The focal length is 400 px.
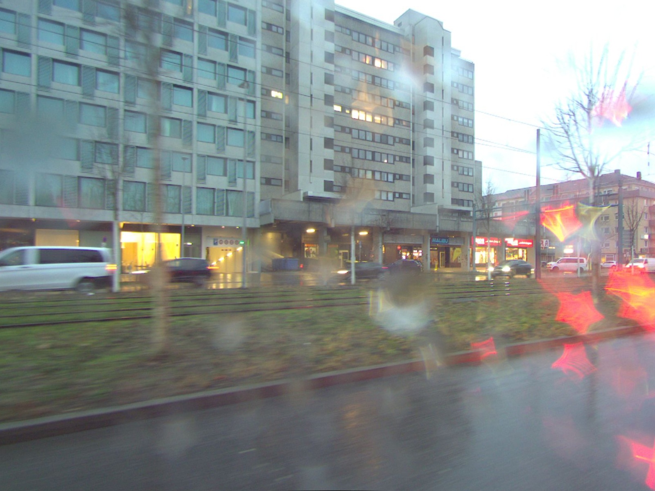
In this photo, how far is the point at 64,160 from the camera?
103 feet

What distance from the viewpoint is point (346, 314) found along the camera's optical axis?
8.71 metres

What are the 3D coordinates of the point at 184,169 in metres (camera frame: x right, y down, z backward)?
(-12.56, -6.45, -35.85)

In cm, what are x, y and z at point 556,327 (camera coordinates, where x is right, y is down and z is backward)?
(399, 137, -693)

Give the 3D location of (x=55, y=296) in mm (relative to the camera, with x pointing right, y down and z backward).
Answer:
(-7825, 1418, -11760)

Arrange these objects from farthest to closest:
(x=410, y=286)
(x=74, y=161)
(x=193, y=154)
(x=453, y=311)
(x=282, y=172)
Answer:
(x=282, y=172)
(x=193, y=154)
(x=74, y=161)
(x=410, y=286)
(x=453, y=311)

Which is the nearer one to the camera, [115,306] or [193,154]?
[115,306]

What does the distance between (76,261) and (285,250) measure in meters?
35.7

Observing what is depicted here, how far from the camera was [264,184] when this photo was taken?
51.8 m

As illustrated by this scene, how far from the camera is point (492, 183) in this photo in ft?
79.8

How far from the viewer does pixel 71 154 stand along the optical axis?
32.0 m

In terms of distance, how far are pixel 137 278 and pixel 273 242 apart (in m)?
27.7

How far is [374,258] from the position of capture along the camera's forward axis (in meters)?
46.3

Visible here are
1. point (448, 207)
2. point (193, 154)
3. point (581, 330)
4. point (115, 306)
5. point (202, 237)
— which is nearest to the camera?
point (581, 330)

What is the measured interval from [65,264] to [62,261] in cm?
15

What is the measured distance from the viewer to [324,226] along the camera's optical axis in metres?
42.7

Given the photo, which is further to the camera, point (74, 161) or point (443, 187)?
point (443, 187)

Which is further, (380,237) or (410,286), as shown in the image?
(380,237)

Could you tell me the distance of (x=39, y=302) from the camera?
10254 mm

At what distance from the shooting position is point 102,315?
26.6 ft

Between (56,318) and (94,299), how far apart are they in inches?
147

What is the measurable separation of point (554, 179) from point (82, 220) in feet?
115

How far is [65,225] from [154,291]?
24.8 meters
